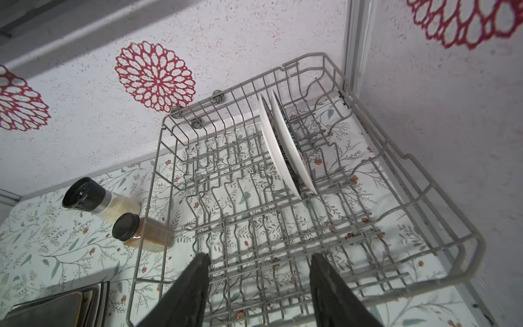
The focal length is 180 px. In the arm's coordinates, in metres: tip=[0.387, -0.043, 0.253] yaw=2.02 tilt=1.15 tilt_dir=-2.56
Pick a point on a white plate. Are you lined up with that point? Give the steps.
White plate: pixel (286, 135)
Spot straight below the gripper: (302, 293)
Offset right in the image ~ 0.018 m (as if seen from straight overhead; perspective puts the point's pixel left of the landing spot)
Offset up in the image ~ 0.147 m
Image right, in the arm's axes = (cos(yaw), sin(yaw)) = (cos(2.02), sin(2.02)) = (-0.434, 0.901)
Image up, in the arm's axes = (-sin(yaw), cos(yaw)) = (-0.901, -0.434)
Move = offset right * image right + offset up * image up = 0.018 * (-0.434, 0.901) + 0.147 * (-0.901, -0.434) = (-0.140, -0.048) m
New position = tip + move = (0.387, -0.043) + (-0.140, -0.048) = (0.247, -0.091) m
Length of the move = sqrt((-0.140)**2 + (-0.048)**2) = 0.148 m
Lined up (within 0.02 m)? 0.148 >= 0.02, so no
